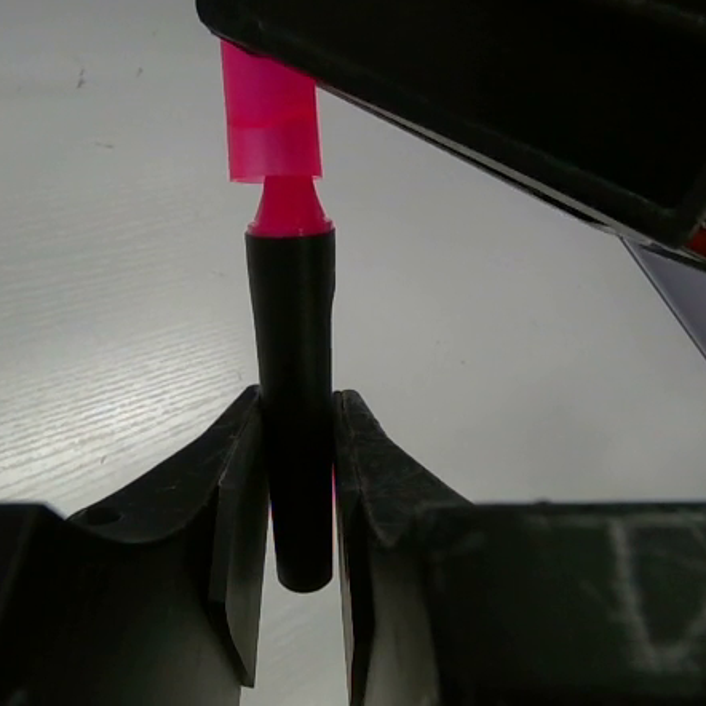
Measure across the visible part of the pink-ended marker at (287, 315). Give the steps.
Physical size ~ 1.5 cm
Endpoints: (254, 319), (331, 310)
Apparent size = sqrt((331 - 254)**2 + (319 - 310)**2) = 78 px
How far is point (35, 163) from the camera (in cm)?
35.4
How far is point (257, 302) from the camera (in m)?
0.121
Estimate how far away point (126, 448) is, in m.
0.303
